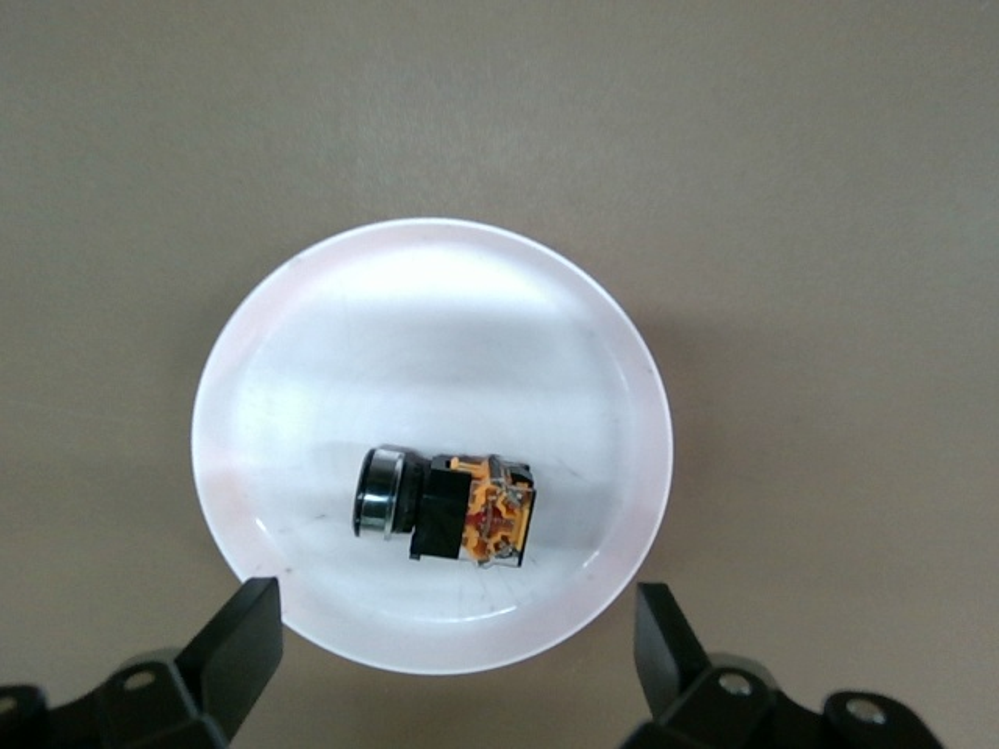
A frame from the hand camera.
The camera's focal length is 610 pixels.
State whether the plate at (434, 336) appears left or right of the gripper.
left
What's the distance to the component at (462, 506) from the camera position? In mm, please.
225
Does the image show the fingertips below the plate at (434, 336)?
yes
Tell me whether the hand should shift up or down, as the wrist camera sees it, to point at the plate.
up
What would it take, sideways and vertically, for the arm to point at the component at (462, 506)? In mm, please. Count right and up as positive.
-4, +4
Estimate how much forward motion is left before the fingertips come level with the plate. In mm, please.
84
